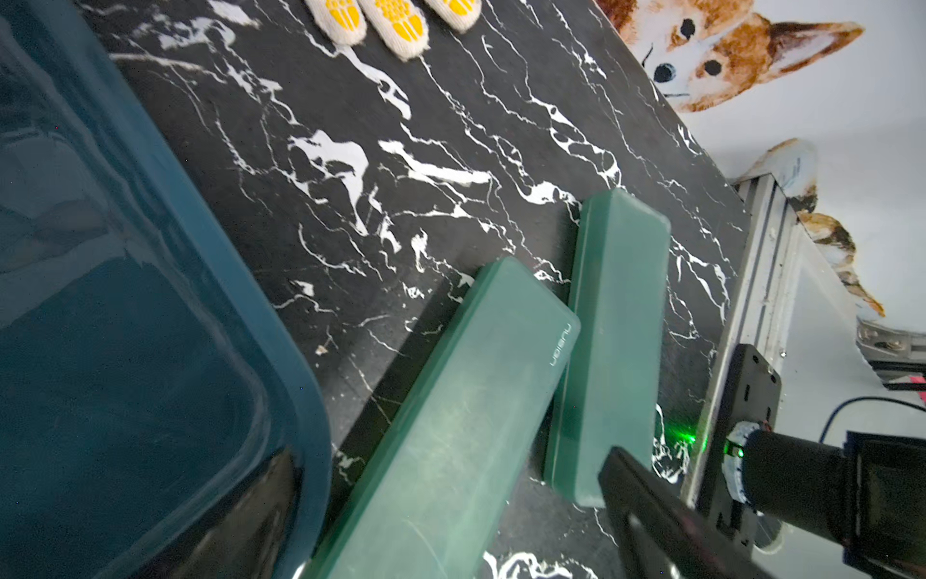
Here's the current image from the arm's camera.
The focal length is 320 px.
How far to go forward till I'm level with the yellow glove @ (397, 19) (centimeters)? Around 17.0 centimetres
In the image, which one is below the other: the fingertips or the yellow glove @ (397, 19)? The fingertips
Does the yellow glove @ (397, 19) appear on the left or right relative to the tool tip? Left
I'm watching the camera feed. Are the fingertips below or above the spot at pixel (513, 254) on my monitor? Below
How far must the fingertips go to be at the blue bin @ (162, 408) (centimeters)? Around 12.6 centimetres
